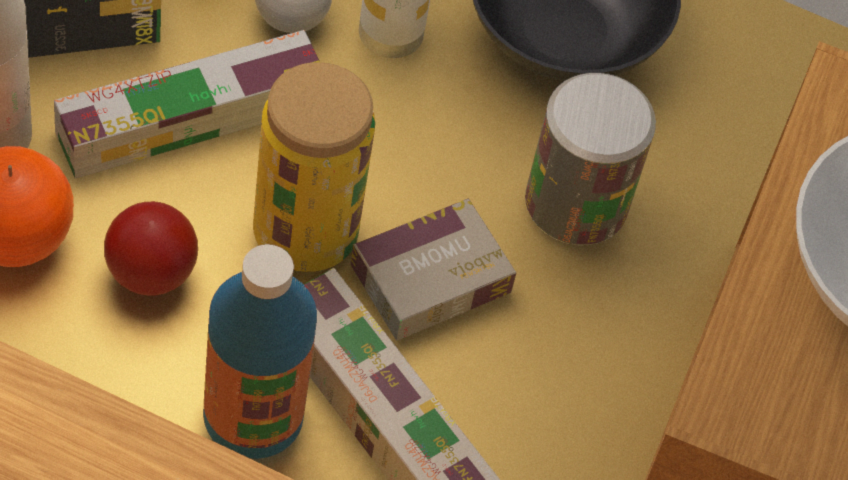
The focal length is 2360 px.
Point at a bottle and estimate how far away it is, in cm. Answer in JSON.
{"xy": [259, 356], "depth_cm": 142.4}
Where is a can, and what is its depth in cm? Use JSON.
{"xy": [589, 158], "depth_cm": 156.0}
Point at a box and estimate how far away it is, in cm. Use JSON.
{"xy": [174, 105], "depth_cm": 162.9}
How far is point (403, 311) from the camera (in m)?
1.57
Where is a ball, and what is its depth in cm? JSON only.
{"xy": [151, 248], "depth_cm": 154.3}
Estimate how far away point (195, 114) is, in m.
1.63
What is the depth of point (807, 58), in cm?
176.3
